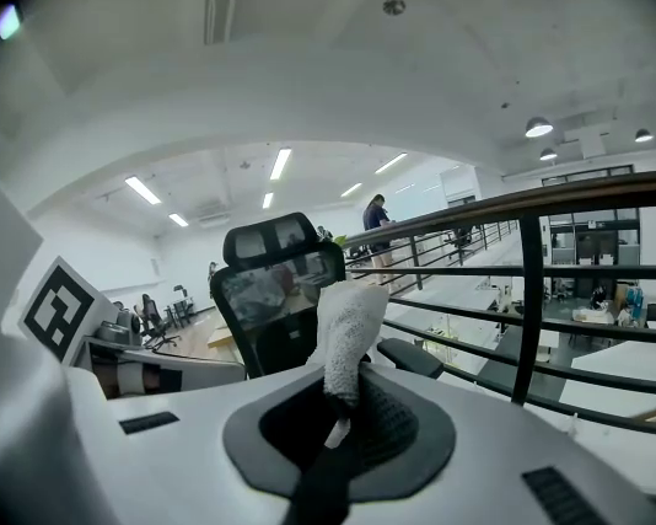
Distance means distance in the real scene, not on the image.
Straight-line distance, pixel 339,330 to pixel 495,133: 5.33 m.
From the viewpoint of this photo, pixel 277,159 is 3.15 m away.
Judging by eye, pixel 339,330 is 0.10 m from the camera.
